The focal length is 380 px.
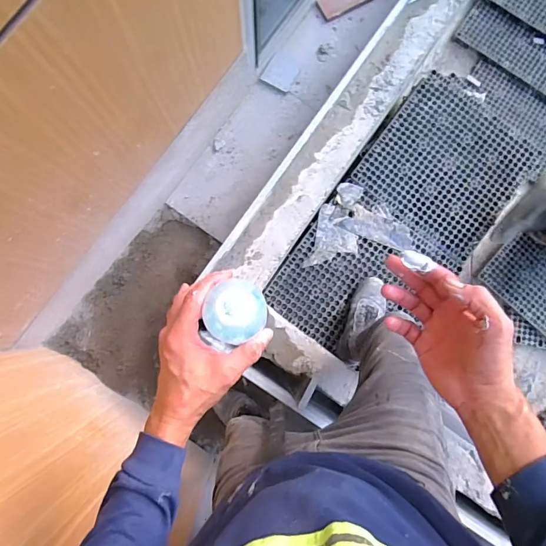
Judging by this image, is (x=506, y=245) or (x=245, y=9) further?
(x=506, y=245)

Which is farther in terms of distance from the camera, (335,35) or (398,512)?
(335,35)

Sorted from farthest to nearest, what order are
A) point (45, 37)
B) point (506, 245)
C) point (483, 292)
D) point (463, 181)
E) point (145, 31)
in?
point (506, 245) → point (463, 181) → point (145, 31) → point (45, 37) → point (483, 292)

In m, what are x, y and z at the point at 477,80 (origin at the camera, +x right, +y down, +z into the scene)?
(0.934, -0.881, 1.749)

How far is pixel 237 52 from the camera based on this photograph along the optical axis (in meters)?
1.181

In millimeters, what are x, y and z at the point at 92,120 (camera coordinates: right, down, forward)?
(-373, -314, 790)

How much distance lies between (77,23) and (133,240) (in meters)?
0.817

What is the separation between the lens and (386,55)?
1.127 m

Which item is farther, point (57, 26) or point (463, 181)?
point (463, 181)

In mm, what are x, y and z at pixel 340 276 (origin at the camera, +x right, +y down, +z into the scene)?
(235, 11, 1321)

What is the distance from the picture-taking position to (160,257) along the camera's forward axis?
1.405 m

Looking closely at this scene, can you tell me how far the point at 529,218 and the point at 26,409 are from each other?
149.8 cm

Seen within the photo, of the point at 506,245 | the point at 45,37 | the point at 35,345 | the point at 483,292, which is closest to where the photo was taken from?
the point at 483,292

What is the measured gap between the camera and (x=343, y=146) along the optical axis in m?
1.096

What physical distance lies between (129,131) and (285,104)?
2.378 ft

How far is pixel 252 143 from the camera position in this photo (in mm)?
1443

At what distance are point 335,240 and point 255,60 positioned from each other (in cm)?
69.9

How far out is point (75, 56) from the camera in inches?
25.94

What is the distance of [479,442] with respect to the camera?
36.6cm

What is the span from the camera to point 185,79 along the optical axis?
3.312 ft

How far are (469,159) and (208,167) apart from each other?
961 millimetres

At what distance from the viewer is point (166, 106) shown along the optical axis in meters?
1.012
